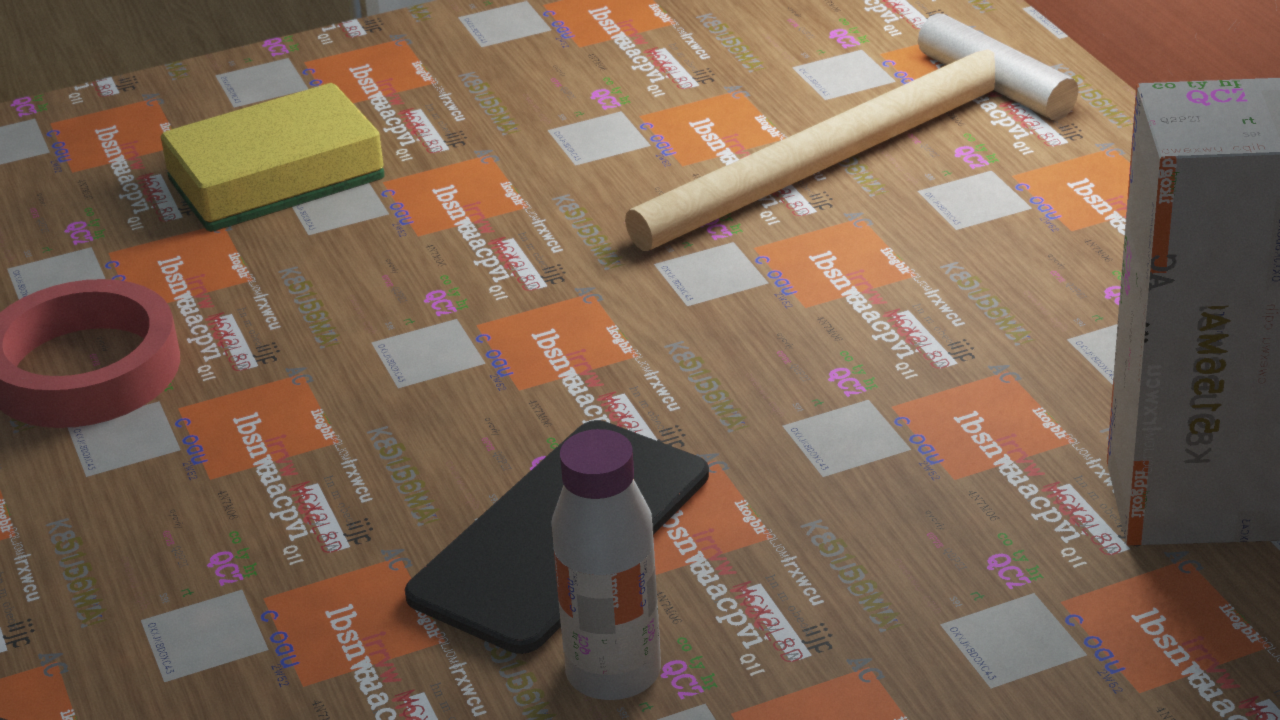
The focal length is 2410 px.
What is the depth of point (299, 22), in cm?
305.6
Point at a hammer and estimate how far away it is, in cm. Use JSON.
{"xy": [861, 128], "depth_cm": 138.5}
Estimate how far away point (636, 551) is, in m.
1.003
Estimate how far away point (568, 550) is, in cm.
100.1
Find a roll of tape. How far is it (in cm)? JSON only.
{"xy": [96, 386], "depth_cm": 121.5}
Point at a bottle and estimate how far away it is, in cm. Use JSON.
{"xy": [605, 569], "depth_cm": 100.1}
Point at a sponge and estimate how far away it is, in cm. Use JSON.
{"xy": [272, 156], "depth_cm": 137.2}
